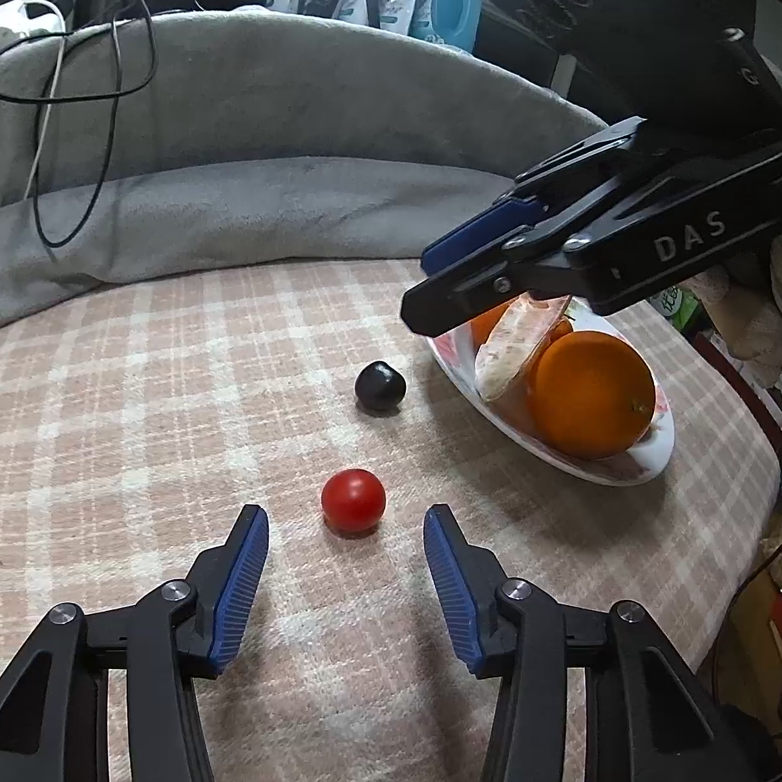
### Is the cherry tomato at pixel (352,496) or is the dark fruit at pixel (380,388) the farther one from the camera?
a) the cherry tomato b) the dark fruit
b

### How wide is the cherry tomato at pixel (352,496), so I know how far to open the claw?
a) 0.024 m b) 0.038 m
a

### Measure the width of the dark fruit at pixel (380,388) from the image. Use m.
0.024 m

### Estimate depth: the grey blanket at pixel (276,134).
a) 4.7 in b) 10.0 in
b

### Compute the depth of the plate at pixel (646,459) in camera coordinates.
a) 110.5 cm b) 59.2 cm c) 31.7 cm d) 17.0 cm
d

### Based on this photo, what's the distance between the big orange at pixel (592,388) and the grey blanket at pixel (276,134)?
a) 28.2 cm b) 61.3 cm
a

